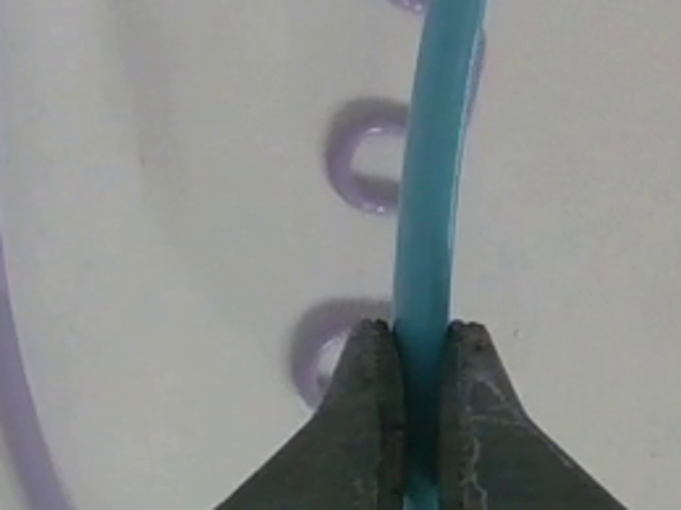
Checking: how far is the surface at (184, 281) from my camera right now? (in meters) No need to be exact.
0.24

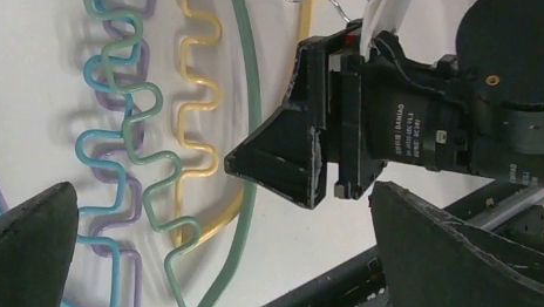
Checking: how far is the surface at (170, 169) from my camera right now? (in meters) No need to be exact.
0.35

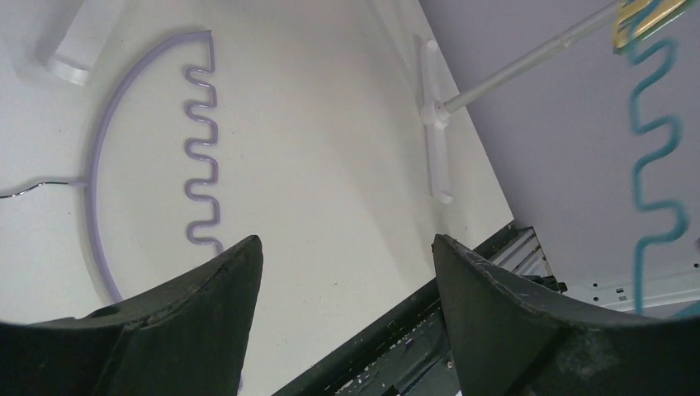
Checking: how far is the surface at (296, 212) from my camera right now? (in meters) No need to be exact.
0.45

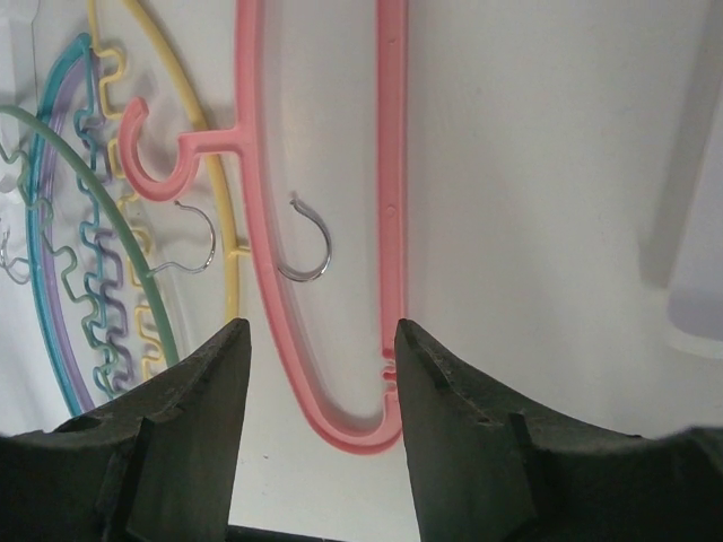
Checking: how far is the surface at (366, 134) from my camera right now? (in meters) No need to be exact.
0.28

